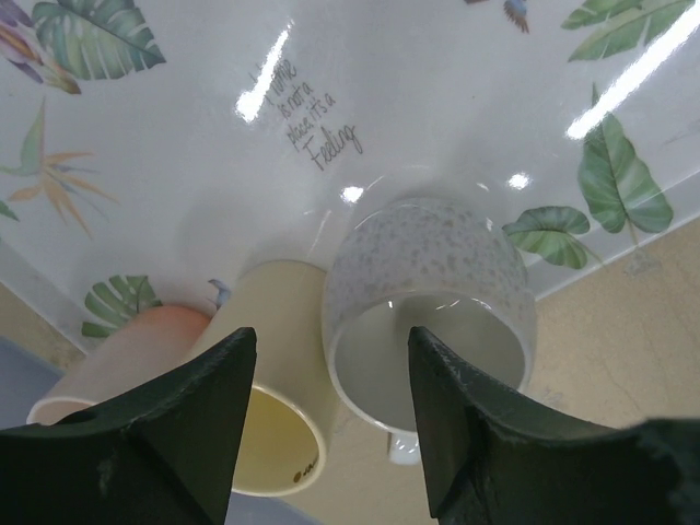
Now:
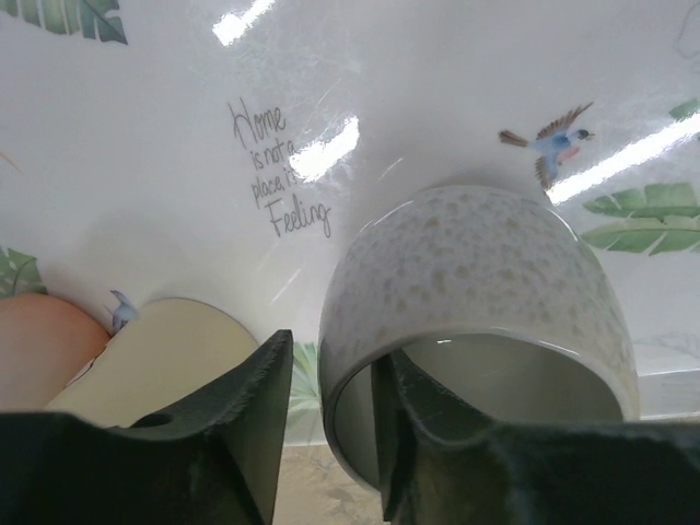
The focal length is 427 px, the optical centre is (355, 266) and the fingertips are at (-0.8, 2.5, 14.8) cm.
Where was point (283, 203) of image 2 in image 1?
[316, 139]
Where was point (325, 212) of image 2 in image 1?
[351, 131]
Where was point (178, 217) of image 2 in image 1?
[240, 189]
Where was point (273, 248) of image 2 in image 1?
[321, 183]
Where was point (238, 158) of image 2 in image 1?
[270, 115]
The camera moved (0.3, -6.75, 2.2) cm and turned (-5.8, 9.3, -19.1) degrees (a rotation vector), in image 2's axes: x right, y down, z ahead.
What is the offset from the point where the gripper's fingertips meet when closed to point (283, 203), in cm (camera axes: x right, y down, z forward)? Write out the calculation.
Match in image 1: (316, 139)
Lens distortion: small
Without the rotation = (316, 139) rotated by (5.8, -9.3, 19.1) degrees = (297, 70)
Disparity in y = 70 - 203 = -133 px
Pixels from centre = 70 - 266 = -196 px
Depth = (focal length · move down - pixels from centre · move ahead) / disparity = (427 · (-6.75) - (-196) · 2.2) / (-133) = (-2882.25 - (-431.2)) / (-133) = -2451.05 / (-133) = 18.4 cm
Right of the camera = (x - centre x) · depth / focal length = (283 - 355) · 18.4 / 427 = -3.1 cm
Down from the camera = (y - centre y) · depth / focal length = (203 - 266) · 18.4 / 427 = -2.7 cm
From the fingertips = (right, down, depth) - fingertips = (-3.1, -2.7, 18.4) - (-0.8, 2.5, 14.8) = (-2.3, -5.2, 3.6) cm
Between the fingers? no
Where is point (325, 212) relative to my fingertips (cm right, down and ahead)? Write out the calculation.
Match in image 1: (351, 131)
Lens distortion: small
Without the rotation = (351, 131) rotated by (5.8, -9.3, 19.1) degrees = (335, 76)
Disparity in y = 76 - 212 = -136 px
Pixels from centre = 76 - 266 = -190 px
Depth = (focal length · move down - pixels from centre · move ahead) / disparity = (427 · (-6.75) - (-190) · 2.2) / (-136) = (-2882.25 - (-418)) / (-136) = -2464.25 / (-136) = 18.1 cm
Right of the camera = (x - centre x) · depth / focal length = (325 - 355) · 18.1 / 427 = -1.3 cm
Down from the camera = (y - centre y) · depth / focal length = (212 - 266) · 18.1 / 427 = -2.3 cm
From the fingertips = (right, down, depth) - fingertips = (-1.3, -2.3, 18.1) - (-0.8, 2.5, 14.8) = (-0.5, -4.8, 3.3) cm
Between the fingers? no
